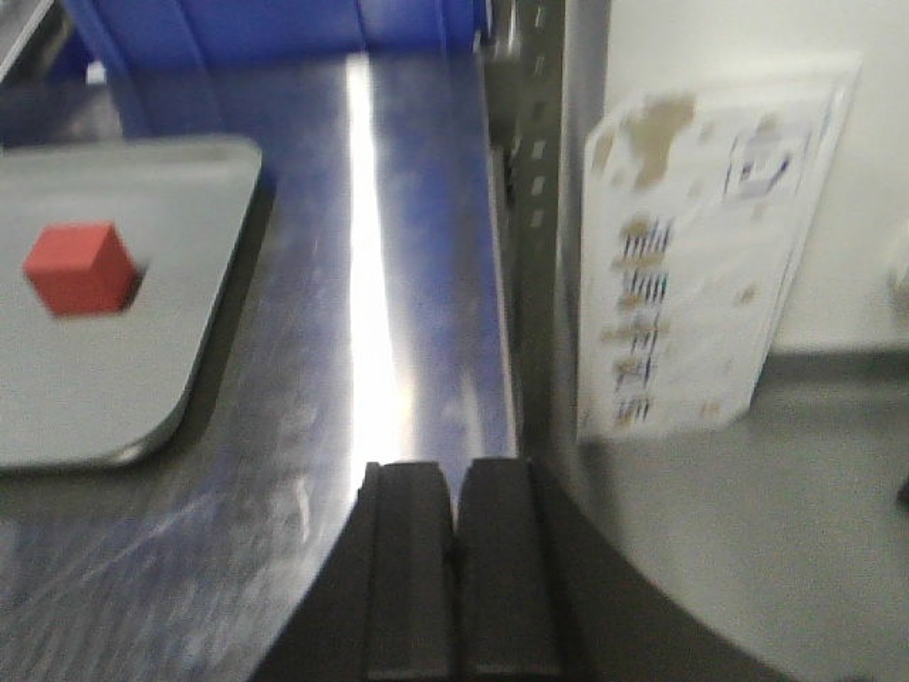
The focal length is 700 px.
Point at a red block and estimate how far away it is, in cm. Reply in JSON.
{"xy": [80, 269], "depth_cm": 34.0}
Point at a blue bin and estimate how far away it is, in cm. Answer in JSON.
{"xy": [134, 34], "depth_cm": 56.2}
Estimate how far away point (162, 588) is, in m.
0.261
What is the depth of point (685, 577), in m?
1.033
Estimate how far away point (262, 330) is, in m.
0.355
